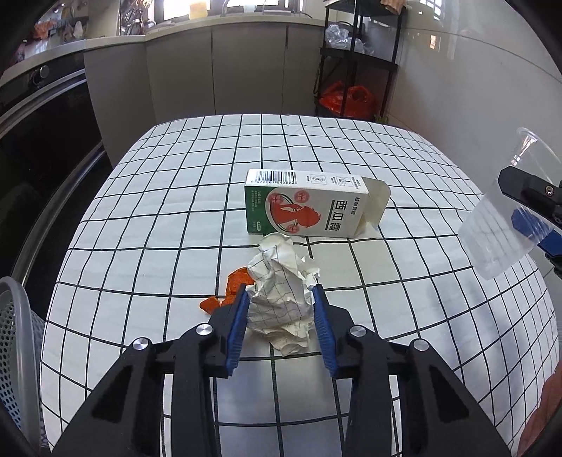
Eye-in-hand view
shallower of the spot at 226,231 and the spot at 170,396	The spot at 170,396.
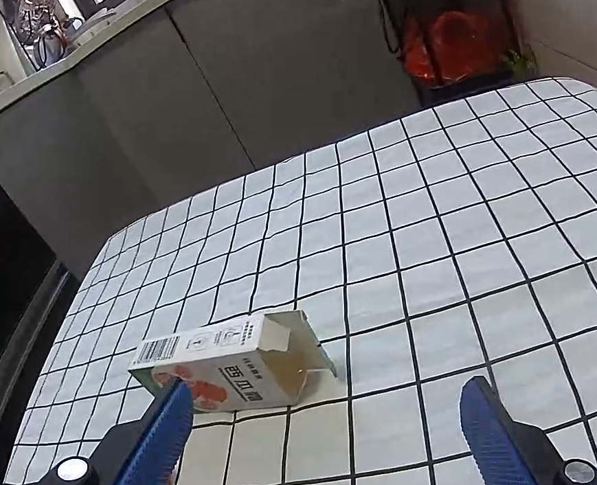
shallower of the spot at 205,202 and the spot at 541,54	The spot at 205,202.
